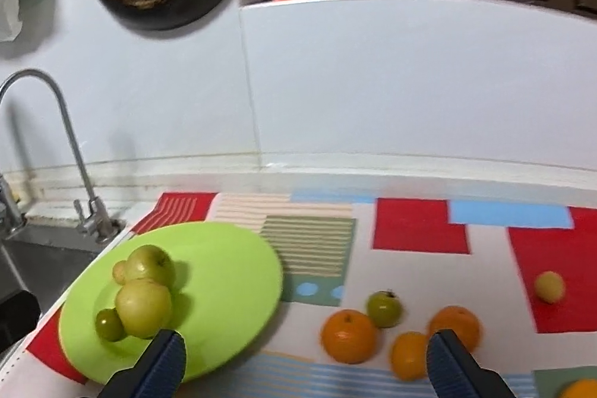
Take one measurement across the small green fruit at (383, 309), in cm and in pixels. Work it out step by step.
Real size ~ 3.0 cm
Edge pixels: (378, 292), (390, 327)
Apparent size = sqrt((390 - 378)**2 + (327 - 292)**2) = 37 px
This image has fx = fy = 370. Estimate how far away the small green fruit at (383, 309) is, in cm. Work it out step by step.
Distance = focal length * real size / apparent size = 370 * 3.0 / 37 = 30.0 cm
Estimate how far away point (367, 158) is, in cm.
43.5
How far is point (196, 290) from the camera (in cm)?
33.6
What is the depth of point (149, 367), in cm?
8.6
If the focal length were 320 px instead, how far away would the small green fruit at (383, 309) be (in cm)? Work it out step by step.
Distance = focal length * real size / apparent size = 320 * 3.0 / 37 = 25.9 cm
